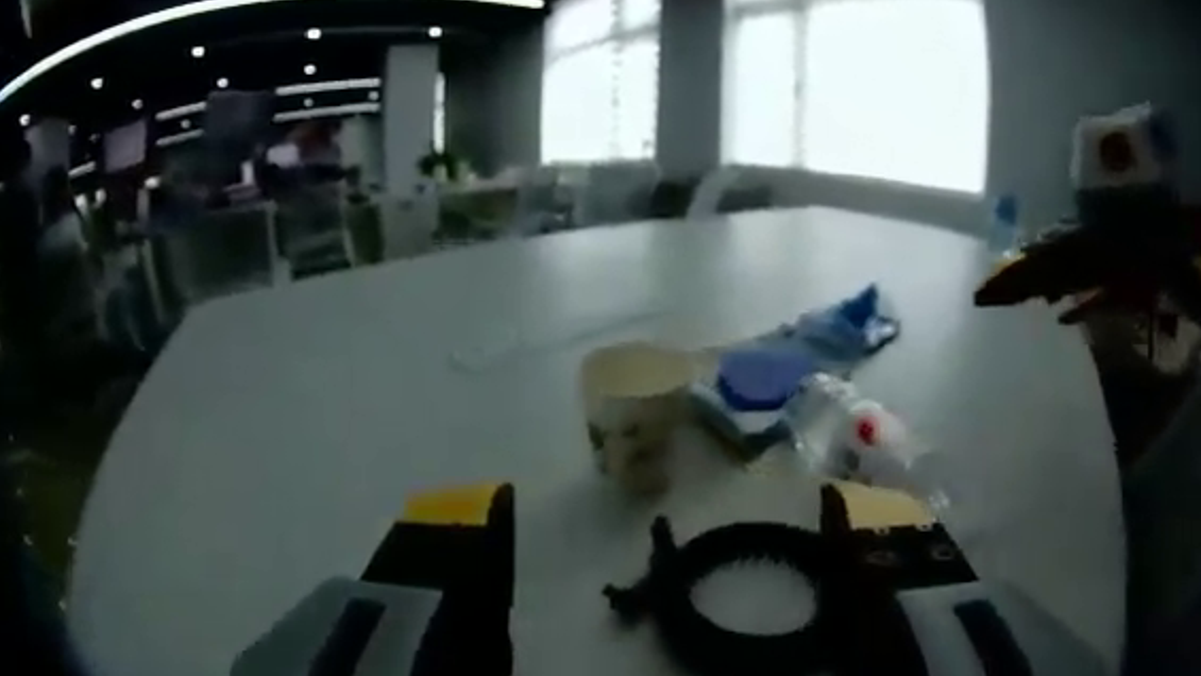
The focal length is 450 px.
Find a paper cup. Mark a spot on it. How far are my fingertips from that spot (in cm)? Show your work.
Where the fingertips would meet: at (656, 473), depth ≈ 12.4 cm
Paper cup: at (643, 400), depth ≈ 23.6 cm
Forward = object depth - fingertip depth = 23.6 - 12.4 = 11.2 cm
Right of the fingertips ≈ -0.9 cm
Down from the fingertips ≈ 0.3 cm
Straight-line distance = √(forward² + right² + down²) = √(11.2² + (-0.9)² + 0.3²) = 11.2 cm
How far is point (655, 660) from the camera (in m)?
0.153
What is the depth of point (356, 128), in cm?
450.9
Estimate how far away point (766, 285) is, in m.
0.741
